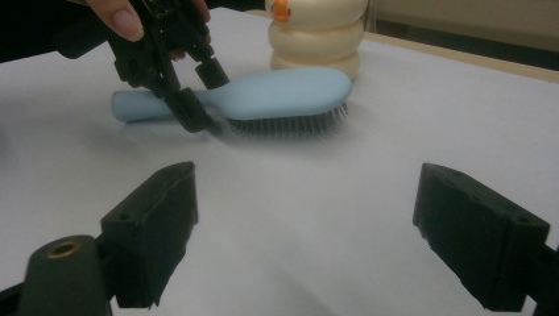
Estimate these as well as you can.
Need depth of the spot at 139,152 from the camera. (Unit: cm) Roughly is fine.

Around 25 cm.

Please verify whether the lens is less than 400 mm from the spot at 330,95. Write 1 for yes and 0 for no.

1

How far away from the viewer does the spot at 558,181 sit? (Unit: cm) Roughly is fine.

It's about 21 cm away.

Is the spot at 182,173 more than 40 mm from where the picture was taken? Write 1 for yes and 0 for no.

1

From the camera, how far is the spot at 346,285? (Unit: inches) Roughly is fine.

About 6 in.

